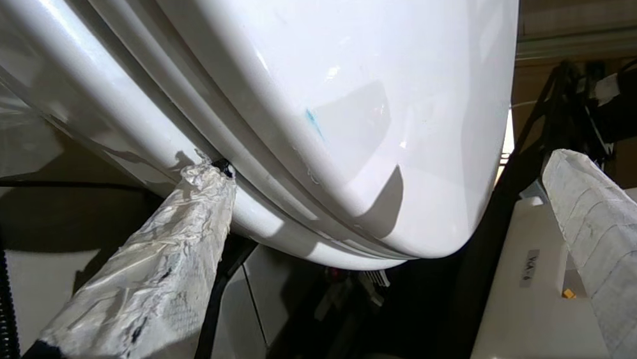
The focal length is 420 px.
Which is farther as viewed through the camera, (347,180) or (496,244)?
(496,244)

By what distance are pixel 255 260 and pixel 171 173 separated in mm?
258

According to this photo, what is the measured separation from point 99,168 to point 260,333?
0.944 feet

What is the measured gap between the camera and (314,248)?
18.2 centimetres

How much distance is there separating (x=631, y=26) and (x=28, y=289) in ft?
4.514

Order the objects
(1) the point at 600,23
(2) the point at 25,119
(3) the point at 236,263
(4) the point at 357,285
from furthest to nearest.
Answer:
(1) the point at 600,23 > (4) the point at 357,285 > (2) the point at 25,119 > (3) the point at 236,263

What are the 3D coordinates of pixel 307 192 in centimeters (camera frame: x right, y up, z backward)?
(-0.4, -0.5, -15.0)

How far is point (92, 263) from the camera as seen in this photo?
51.2 centimetres

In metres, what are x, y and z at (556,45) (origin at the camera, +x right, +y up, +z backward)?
(0.686, 0.388, -1.148)

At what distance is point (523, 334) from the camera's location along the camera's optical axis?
284 millimetres

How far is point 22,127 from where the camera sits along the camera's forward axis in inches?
17.97

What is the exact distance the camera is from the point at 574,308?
10.72 inches

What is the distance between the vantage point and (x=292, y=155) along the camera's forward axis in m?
0.131

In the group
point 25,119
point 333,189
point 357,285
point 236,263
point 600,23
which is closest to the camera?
point 333,189

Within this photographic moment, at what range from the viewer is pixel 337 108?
0.448 feet

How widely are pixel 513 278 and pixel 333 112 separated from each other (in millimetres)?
267

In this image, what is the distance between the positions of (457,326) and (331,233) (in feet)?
0.728

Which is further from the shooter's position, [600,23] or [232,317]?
[600,23]

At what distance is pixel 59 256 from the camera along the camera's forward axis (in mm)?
486

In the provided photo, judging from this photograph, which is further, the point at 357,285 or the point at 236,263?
the point at 357,285

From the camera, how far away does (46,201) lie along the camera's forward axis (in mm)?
473

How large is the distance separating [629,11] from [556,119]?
0.855 metres

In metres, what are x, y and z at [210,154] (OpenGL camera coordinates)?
(-0.034, 0.008, -0.136)
